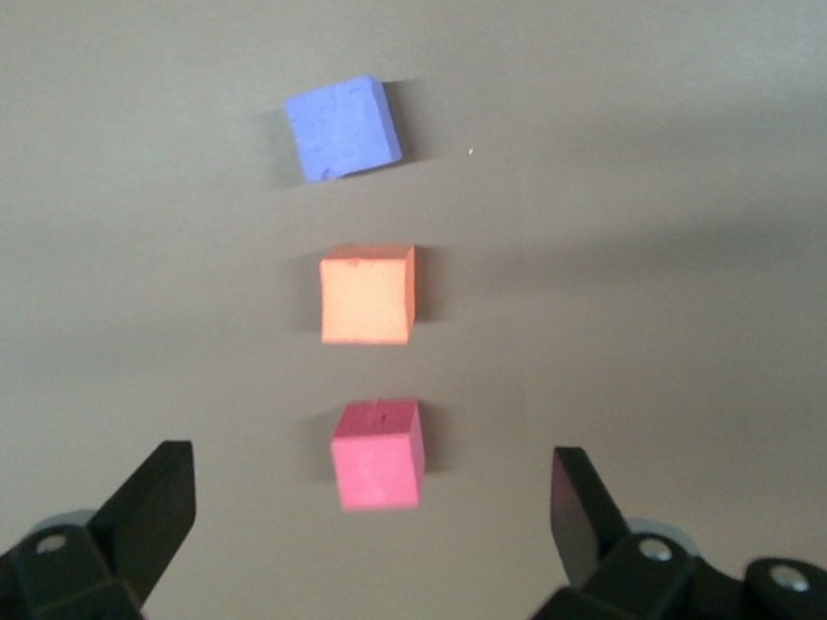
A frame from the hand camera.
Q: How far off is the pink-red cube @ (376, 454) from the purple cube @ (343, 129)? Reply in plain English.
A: Somewhere around 9.4 inches.
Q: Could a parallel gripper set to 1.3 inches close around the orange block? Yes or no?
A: no
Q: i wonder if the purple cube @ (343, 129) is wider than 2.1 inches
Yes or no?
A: yes
